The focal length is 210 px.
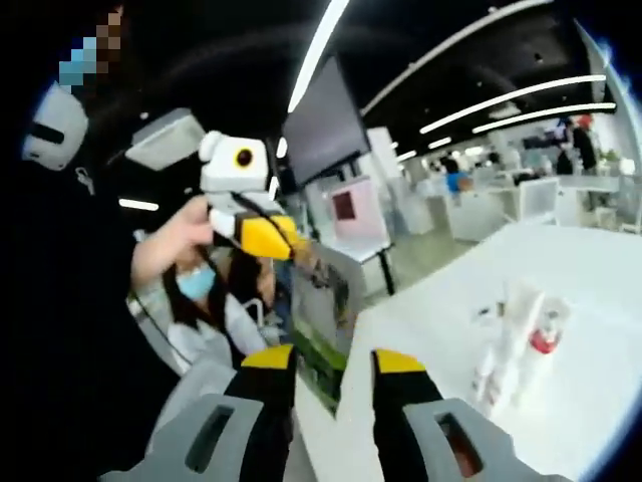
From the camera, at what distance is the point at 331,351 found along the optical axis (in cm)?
11.8

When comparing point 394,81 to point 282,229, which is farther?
point 394,81

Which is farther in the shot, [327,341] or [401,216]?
[401,216]

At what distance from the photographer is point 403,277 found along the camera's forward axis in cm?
238.2

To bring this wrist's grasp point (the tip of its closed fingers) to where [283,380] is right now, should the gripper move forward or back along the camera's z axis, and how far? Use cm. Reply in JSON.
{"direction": "back", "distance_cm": 5.6}

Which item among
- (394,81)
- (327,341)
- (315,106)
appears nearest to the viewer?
(327,341)

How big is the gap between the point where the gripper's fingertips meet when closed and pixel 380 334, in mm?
387

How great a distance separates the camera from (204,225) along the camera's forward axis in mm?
248

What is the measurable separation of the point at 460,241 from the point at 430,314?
2.814 metres

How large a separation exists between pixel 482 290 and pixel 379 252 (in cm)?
35.5

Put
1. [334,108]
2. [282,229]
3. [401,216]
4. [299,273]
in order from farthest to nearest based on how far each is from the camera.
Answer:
[401,216] → [334,108] → [282,229] → [299,273]

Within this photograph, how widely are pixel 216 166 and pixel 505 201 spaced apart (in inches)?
107.62

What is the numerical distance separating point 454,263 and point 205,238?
747mm

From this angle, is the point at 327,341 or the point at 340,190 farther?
the point at 340,190

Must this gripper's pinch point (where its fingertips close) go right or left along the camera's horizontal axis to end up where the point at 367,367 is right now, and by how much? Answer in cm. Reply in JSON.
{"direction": "right", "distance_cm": 5.6}

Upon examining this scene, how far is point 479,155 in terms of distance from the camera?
3621 millimetres

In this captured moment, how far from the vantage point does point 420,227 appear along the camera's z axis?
358.6 centimetres

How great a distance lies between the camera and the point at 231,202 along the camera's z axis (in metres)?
0.202

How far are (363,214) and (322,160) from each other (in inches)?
9.80

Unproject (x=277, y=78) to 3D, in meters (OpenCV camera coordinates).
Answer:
(-0.706, -2.135, 1.918)

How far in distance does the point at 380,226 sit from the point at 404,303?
269 mm

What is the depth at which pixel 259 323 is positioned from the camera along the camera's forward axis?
1.507 meters

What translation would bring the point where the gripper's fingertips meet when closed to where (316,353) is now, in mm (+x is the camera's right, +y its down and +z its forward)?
(-23, 14, 5)

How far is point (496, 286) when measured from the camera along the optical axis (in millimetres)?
450

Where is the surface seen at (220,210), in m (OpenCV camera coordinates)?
(-0.110, -0.040, 0.181)

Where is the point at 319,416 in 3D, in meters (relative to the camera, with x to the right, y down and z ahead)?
(-0.026, 0.286, 0.288)

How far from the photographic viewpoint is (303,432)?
25.8 cm
